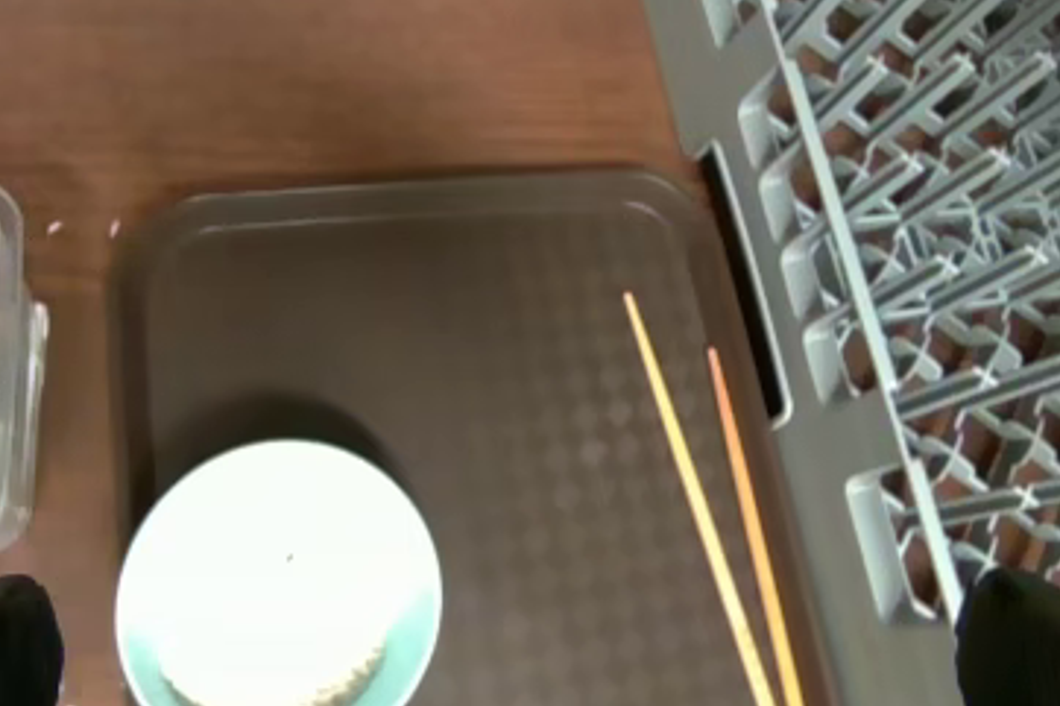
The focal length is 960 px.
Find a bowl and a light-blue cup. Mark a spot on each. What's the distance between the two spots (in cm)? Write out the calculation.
Bowl: pixel (285, 499), depth ≈ 39.0 cm
Light-blue cup: pixel (376, 502), depth ≈ 38.5 cm
Offset across the image ≈ 3.8 cm
Depth offset = 39.0 − 38.5 = 0.5 cm
Distance = √(offset across the image² + depth offset²) = √(3.8² + 0.5²) = 3.8 cm
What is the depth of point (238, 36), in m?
0.489
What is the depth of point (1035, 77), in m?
0.505
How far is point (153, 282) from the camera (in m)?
0.432
